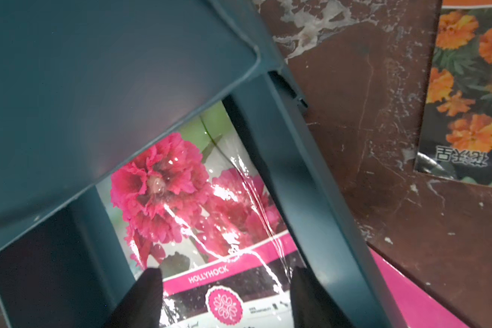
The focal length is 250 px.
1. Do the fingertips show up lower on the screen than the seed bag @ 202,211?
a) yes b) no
a
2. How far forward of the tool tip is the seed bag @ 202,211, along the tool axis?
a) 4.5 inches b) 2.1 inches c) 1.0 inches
b
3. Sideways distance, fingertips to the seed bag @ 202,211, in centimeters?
Left by 1.4 centimeters
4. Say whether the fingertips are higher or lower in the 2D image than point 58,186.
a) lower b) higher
a
